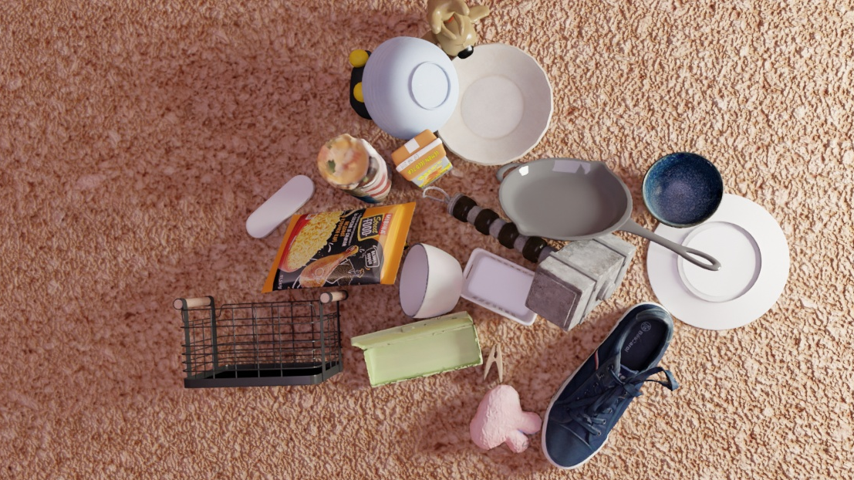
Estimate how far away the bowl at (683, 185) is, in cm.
105.4
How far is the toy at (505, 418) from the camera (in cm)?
110.4
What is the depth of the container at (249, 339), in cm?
109.0
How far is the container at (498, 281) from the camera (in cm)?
109.8
